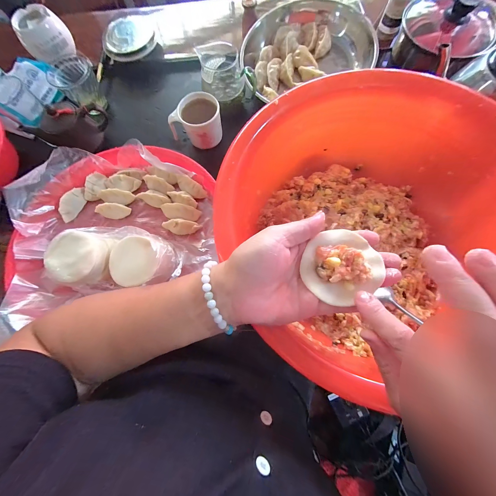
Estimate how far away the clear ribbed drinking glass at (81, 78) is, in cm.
46.1
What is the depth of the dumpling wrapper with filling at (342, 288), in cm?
19.7
